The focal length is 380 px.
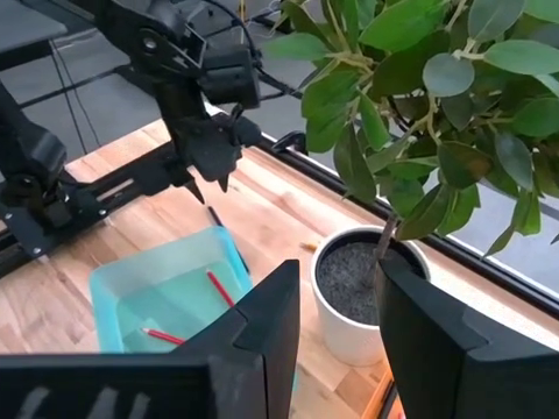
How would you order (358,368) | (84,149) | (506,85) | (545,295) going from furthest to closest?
(84,149), (545,295), (358,368), (506,85)

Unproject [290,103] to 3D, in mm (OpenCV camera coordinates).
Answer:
(78, -704, 2497)

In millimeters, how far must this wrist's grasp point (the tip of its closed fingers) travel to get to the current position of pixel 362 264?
336

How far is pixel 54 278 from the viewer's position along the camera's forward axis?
0.583m

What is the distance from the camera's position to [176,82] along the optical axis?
0.450 metres

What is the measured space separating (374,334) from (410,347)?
0.310 m

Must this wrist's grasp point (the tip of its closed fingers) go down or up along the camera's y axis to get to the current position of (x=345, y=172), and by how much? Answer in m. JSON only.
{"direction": "up", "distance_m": 0.038}

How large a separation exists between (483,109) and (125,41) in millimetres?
380

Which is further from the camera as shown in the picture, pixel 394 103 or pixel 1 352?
pixel 1 352

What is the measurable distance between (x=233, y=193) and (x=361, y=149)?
518mm

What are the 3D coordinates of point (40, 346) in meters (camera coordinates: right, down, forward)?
(-0.311, 0.178, 0.511)

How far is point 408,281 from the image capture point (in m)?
0.086

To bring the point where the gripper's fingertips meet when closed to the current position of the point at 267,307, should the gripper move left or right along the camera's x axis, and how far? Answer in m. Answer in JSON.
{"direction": "left", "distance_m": 0.021}

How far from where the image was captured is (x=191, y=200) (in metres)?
0.688

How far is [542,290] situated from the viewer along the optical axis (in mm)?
517

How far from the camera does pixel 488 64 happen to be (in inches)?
5.70

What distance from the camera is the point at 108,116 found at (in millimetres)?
2471

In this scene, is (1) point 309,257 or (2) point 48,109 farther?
(2) point 48,109

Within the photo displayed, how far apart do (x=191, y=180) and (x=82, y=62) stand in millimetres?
3036

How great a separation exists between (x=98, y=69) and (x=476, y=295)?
3145mm

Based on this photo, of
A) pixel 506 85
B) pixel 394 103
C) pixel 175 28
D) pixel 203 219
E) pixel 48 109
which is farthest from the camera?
pixel 48 109

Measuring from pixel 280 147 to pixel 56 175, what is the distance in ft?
1.256

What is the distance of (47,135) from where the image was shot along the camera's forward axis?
559mm

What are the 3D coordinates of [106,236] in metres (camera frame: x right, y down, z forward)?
(-0.282, 0.045, 0.637)

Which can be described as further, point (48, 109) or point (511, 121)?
point (48, 109)

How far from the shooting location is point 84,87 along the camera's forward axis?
2.742 metres

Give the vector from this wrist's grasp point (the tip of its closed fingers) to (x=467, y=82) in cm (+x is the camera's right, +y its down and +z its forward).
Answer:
(5.1, -6.6, 2.6)
